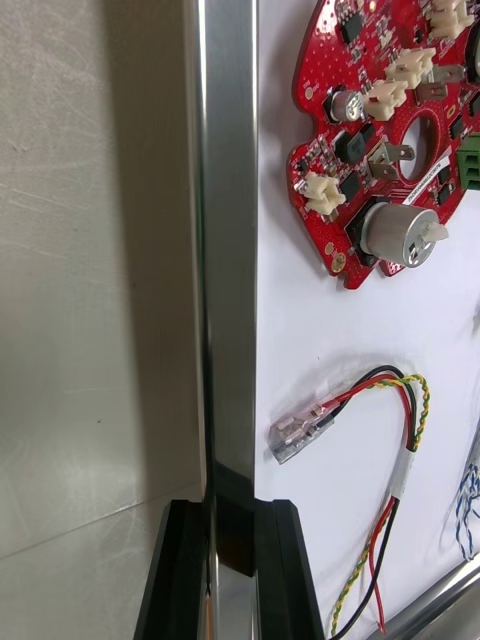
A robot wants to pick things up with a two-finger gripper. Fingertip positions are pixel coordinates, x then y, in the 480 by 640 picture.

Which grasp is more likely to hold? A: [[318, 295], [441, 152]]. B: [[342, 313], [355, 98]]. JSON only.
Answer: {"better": "A", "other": "slips"}

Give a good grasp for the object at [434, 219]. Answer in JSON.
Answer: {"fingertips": [[363, 293], [407, 161]]}

